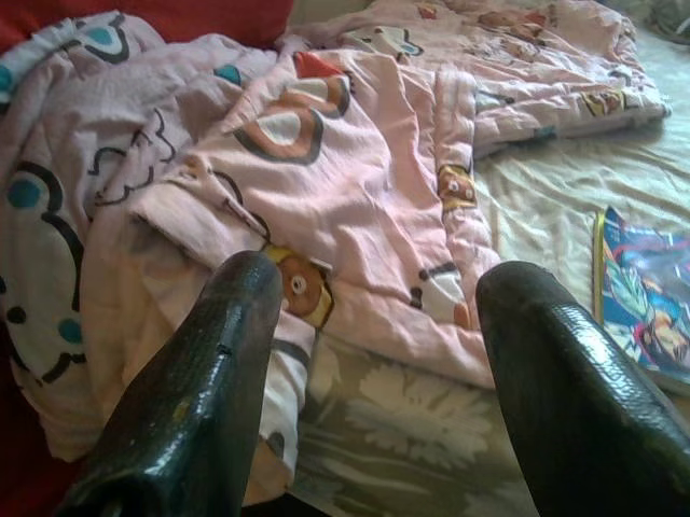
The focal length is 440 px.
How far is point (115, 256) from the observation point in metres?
0.315

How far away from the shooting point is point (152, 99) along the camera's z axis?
0.405 meters

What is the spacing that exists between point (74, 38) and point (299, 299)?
32.6 cm

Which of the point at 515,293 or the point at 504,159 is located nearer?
the point at 515,293

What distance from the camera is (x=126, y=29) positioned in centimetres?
44.1

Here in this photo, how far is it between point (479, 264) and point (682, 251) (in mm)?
223

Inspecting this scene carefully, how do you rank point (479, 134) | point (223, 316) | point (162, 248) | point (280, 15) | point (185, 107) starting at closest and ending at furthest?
point (223, 316) < point (162, 248) < point (185, 107) < point (479, 134) < point (280, 15)

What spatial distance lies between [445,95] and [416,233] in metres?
0.199

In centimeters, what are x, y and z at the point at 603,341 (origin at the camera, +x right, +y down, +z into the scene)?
(3.9, 1.3, 6.6)

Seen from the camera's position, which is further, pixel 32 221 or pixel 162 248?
pixel 32 221

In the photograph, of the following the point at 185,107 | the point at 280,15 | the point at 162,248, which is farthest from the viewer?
the point at 280,15

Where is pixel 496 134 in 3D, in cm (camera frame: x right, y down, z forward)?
(17.5, -14.4, 50.9)

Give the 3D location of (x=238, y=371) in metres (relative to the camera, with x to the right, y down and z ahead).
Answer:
(-0.017, 0.018, 0.068)

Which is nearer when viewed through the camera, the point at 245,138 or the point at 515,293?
the point at 515,293

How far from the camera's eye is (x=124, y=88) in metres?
0.395

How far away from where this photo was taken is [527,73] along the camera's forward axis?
71.4cm

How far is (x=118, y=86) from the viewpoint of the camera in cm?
39.2

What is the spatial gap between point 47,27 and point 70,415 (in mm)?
361

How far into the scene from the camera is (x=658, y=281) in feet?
1.239

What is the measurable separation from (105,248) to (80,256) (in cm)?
3.6

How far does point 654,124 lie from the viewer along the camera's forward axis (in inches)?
25.44

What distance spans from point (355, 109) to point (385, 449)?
0.317 m

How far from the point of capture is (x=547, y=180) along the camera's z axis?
1.629 ft
